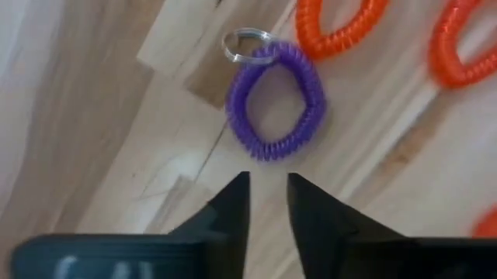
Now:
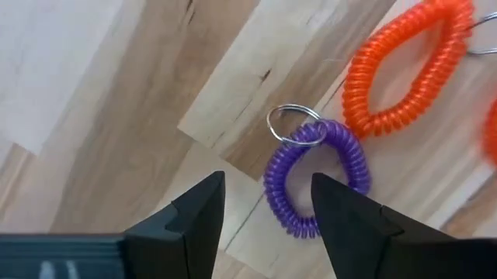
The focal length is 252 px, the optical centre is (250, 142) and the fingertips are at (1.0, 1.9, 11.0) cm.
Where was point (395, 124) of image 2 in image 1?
[346, 43]
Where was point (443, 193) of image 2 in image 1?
[394, 113]
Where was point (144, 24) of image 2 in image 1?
out of view
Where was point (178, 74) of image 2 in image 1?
[132, 2]
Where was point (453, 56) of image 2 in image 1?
out of view
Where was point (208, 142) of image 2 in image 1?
[169, 72]
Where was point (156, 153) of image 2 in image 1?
[118, 86]
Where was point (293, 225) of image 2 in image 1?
[256, 149]
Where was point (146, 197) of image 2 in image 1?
[115, 129]
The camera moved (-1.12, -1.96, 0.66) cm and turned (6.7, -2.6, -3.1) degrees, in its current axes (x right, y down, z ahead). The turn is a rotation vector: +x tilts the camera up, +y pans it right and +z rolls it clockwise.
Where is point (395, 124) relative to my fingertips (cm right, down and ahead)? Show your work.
Match in image 1: (346, 43)
Lens distortion: small
With the camera's turn undone = (346, 43) rotated by (-6.7, 2.6, 3.1) degrees = (360, 80)
Shift in y = 80 - 124 = -44 px
Pixels from centre = 80 - 142 = -62 px
Depth = (focal length * move down - pixels from centre * move ahead) / shift = (252 * (-1.96) - (-62) * 0.66) / (-44) = (-493.92 - (-40.92)) / (-44) = -453 / (-44) = 10.3 cm
Right of the camera = (x - centre x) * depth / focal length = (395 - 250) * 10.3 / 252 = 5.9 cm
Down from the camera = (y - centre y) * depth / focal length = (124 - 142) * 10.3 / 252 = -0.7 cm
Offset = (right, down, depth) - fingertips = (5.9, -0.7, 10.3) - (1.0, 1.9, 11.0) = (4.9, -2.6, -0.7) cm
Is that point where the fingertips would close? no
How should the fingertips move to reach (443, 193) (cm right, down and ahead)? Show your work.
Match in image 1: (394, 113)
Lens distortion: small
With the camera's turn undone = (394, 113) rotated by (-6.7, 2.6, 3.1) degrees = (409, 151)
Shift in y = 151 - 193 = -42 px
Pixels from centre = 151 - 142 = 9 px
Depth = (focal length * move down - pixels from centre * move ahead) / shift = (252 * (-1.96) - 9 * 0.66) / (-42) = (-493.92 - 5.94) / (-42) = -499.86 / (-42) = 11.9 cm
Right of the camera = (x - centre x) * depth / focal length = (443 - 250) * 11.9 / 252 = 9.1 cm
Down from the camera = (y - centre y) * depth / focal length = (193 - 142) * 11.9 / 252 = 2.4 cm
Offset = (right, down, depth) - fingertips = (9.1, 2.4, 11.9) - (1.0, 1.9, 11.0) = (8.1, 0.5, 0.9) cm
Is that point where the fingertips would close? no
